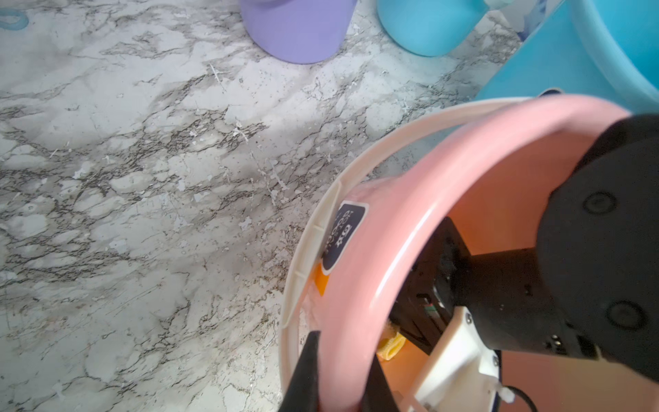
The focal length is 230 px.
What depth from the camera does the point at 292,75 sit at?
340mm

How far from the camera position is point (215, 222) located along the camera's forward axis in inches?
10.48

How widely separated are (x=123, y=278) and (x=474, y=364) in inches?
12.27

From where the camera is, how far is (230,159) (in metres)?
0.289

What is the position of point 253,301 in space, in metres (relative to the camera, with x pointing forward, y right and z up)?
(0.254, -0.086, -0.094)

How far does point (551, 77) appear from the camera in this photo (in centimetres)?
24.3

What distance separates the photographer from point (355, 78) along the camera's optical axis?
36.3 centimetres

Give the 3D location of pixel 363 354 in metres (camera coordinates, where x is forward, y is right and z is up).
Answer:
(0.061, 0.008, -0.036)

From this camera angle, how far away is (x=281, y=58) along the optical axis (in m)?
0.335

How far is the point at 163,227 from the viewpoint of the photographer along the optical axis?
0.833 ft

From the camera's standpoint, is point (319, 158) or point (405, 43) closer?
point (319, 158)

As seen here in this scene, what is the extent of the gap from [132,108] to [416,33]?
16.23 inches

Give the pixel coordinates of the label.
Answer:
(344, 235)

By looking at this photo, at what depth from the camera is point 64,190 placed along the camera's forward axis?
24.4 centimetres

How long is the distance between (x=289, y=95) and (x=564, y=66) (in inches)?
12.19

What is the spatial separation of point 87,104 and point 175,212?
0.533ft

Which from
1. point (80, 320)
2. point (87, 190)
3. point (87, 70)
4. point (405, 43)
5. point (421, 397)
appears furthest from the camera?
point (405, 43)

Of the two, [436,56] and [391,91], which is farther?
[436,56]
